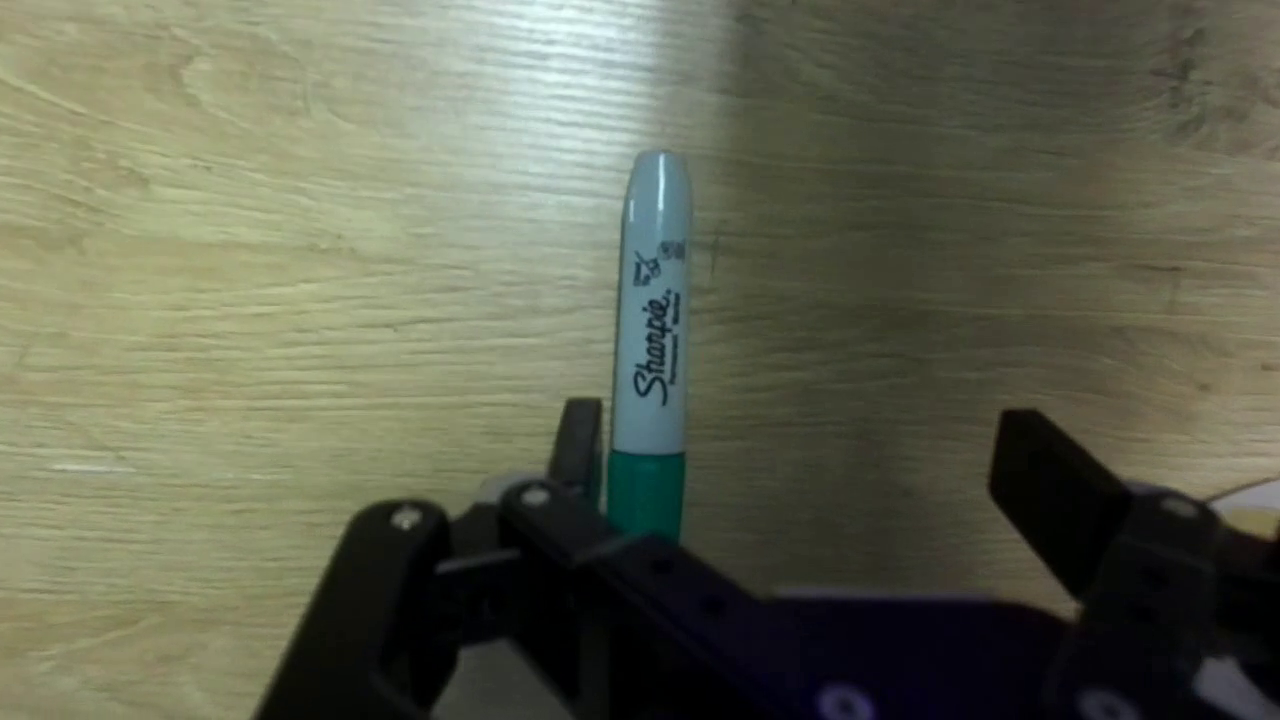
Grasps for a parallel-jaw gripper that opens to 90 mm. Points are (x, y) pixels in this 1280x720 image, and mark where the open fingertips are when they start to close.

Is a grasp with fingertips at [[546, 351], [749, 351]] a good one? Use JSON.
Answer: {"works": true}

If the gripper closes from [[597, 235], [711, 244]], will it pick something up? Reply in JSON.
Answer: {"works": true}

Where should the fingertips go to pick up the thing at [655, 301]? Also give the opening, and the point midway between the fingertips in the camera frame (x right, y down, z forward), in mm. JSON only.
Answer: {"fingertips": [[581, 332], [717, 335]], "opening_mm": 43, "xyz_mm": [1, -9, 228]}

